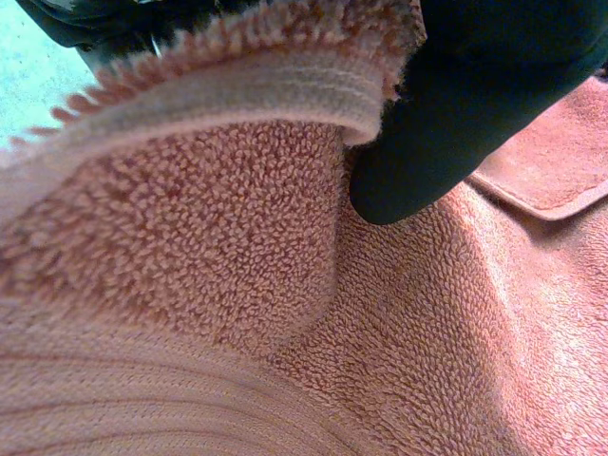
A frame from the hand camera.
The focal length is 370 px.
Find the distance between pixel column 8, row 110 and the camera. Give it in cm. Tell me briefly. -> From the viewpoint of this photo, pixel column 8, row 110 is 53.5 cm away.
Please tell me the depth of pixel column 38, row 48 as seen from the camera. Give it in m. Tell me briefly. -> Seen from the camera, pixel column 38, row 48 lies at a depth of 0.525 m.
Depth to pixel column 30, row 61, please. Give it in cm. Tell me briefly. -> Measured from the camera, pixel column 30, row 61 is 52.6 cm away.
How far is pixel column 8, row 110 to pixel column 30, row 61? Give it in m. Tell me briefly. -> Going straight from pixel column 8, row 110 to pixel column 30, row 61 covers 0.079 m.
